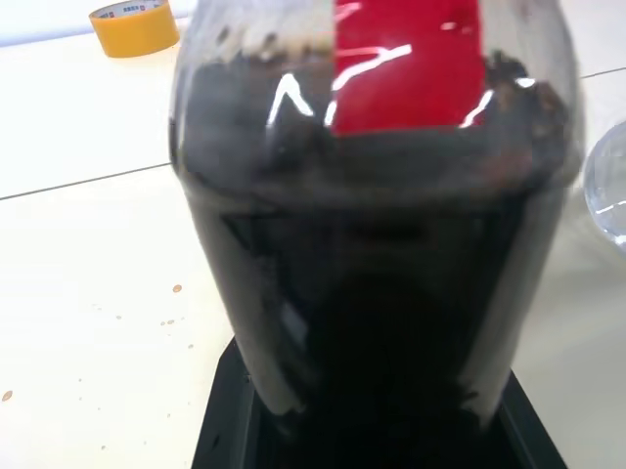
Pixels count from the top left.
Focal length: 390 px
### what is distance of pixel [380, 275] to the camera
Looks like 9.2 centimetres.

### What distance is pixel [166, 278] from the camera at?
Roughly 17.9 centimetres.

### closer one? pixel [503, 408] / pixel [68, 403]
It looks like pixel [503, 408] is nearer.

### If you measured from the camera, would pixel [216, 391] or pixel [608, 318] be closer?
Pixel [216, 391] is the nearer one.

### Range to pixel [576, 246]?
Around 17.3 centimetres.

### How far from pixel [216, 391] is pixel [68, 403]?
Somewhere around 9.6 centimetres.

### how far is it pixel [608, 318] to pixel [503, 408]
Looks like 10.7 centimetres.

